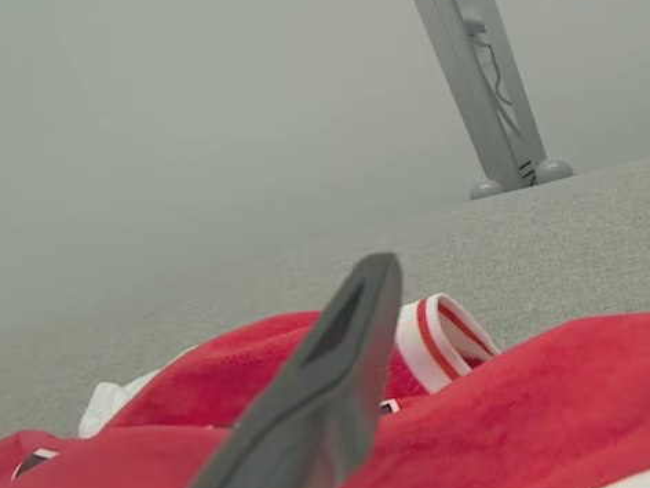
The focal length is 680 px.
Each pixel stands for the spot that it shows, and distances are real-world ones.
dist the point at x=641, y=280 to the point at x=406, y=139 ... 45.4 cm
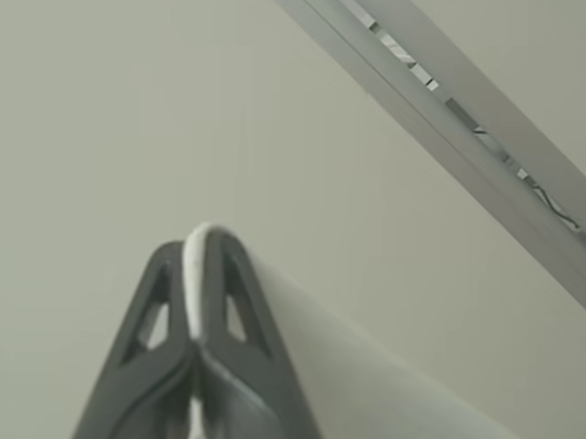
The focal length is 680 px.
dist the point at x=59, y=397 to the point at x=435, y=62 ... 61.4 cm
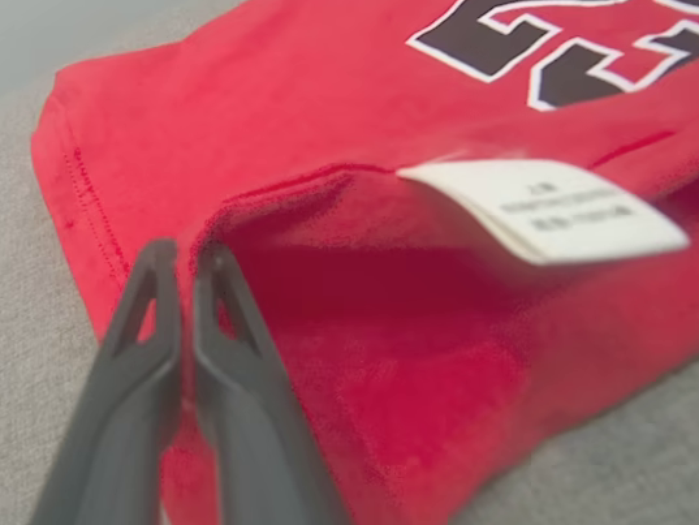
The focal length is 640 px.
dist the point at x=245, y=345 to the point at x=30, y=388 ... 13.6 cm
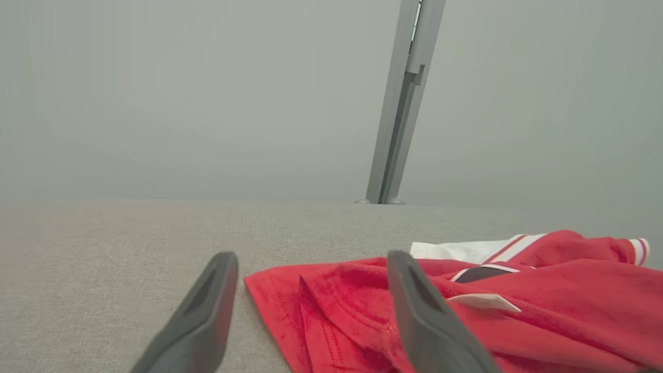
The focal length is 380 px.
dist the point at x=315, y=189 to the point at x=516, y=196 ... 43.5 cm
